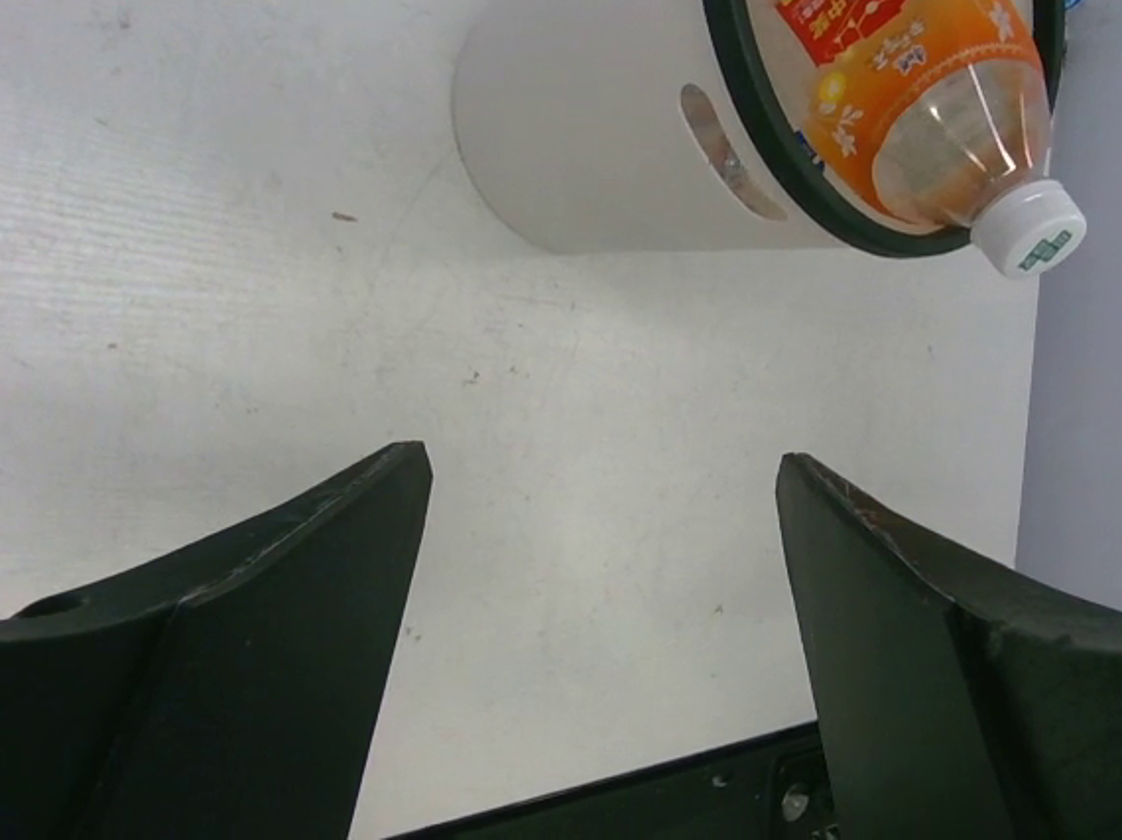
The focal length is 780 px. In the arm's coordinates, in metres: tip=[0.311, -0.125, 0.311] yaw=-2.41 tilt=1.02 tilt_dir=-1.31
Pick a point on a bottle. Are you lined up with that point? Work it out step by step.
Bottle: at (902, 63)
Going straight down, the gripper lands at: (276, 398)
Gap right in the image ≈ 0.128 m
Gap up in the image ≈ 0.114 m
Image right, in the arm's axes = (cos(yaw), sin(yaw)) = (cos(-2.41), sin(-2.41)) = (-0.744, -0.668)
Image up, in the arm's axes = (-sin(yaw), cos(yaw)) = (0.668, -0.744)
Move = gap right × image right + gap up × image up = 0.128 × (-0.744, -0.668) + 0.114 × (0.668, -0.744) = (-0.019, -0.170) m
Goal = tip + move = (0.311, -0.125) + (-0.019, -0.170) = (0.292, -0.295) m
Length of the move = √((-0.019)² + (-0.170)²) = 0.171 m
Lined up (within 0.02 m)? 0.171 ≥ 0.02, so no
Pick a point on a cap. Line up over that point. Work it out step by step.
Cap: at (1030, 229)
Going straight down, the gripper lands at: (276, 398)
Gap right in the image ≈ 0.157 m
Gap up in the image ≈ 0.062 m
Image right, in the arm's axes = (cos(yaw), sin(yaw)) = (cos(-2.41), sin(-2.41)) = (-0.744, -0.668)
Image up, in the arm's axes = (-sin(yaw), cos(yaw)) = (0.668, -0.744)
Move = gap right × image right + gap up × image up = 0.157 × (-0.744, -0.668) + 0.062 × (0.668, -0.744) = (-0.075, -0.151) m
Goal = tip + move = (0.311, -0.125) + (-0.075, -0.151) = (0.236, -0.276) m
Length of the move = √((-0.075)² + (-0.151)²) = 0.169 m
Lined up already (within 0.02 m)? 0.169 ≥ 0.02, so no
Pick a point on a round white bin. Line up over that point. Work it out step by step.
Round white bin: at (579, 71)
Going straight down, the gripper lands at: (276, 398)
Gap right in the image ≈ 0.081 m
Gap up in the image ≈ 0.135 m
Image right, in the arm's axes = (cos(yaw), sin(yaw)) = (cos(-2.41), sin(-2.41)) = (-0.744, -0.668)
Image up, in the arm's axes = (-sin(yaw), cos(yaw)) = (0.668, -0.744)
Move = gap right × image right + gap up × image up = 0.081 × (-0.744, -0.668) + 0.135 × (0.668, -0.744) = (0.030, -0.155) m
Goal = tip + move = (0.311, -0.125) + (0.030, -0.155) = (0.341, -0.280) m
Length of the move = √(0.030² + (-0.155)²) = 0.158 m
Lined up already (within 0.02 m)? 0.158 ≥ 0.02, so no
